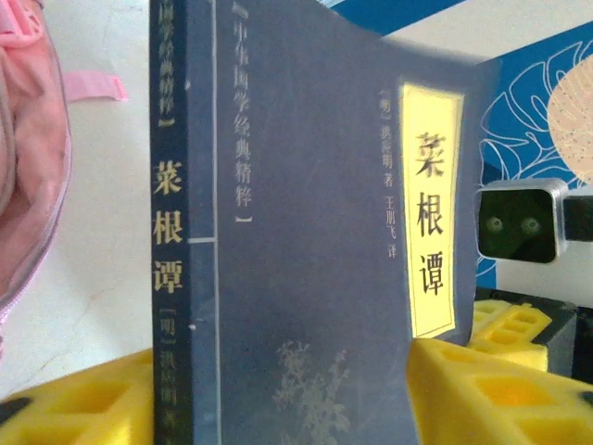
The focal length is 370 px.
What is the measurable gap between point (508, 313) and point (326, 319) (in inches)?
4.67

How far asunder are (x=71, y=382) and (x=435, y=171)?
12.4 centimetres

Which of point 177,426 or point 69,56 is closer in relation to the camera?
point 177,426

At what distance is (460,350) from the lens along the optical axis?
3.19 inches

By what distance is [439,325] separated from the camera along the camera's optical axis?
0.452 feet

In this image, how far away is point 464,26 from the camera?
0.61 metres

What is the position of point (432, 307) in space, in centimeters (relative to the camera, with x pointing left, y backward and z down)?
(-5.0, -13.4, 3.2)

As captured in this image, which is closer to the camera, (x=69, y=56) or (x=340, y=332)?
(x=340, y=332)

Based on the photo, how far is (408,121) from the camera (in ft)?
0.41

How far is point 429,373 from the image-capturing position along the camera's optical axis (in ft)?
0.26

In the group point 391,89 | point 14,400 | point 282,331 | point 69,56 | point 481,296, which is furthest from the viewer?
point 69,56

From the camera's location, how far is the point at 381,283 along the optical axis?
115mm

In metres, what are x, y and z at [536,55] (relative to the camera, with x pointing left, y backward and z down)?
(-0.382, -0.574, -0.265)

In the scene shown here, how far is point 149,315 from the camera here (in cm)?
34.2

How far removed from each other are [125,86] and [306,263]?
0.38 m

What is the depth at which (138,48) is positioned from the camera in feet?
1.37

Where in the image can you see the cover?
[307, 231]
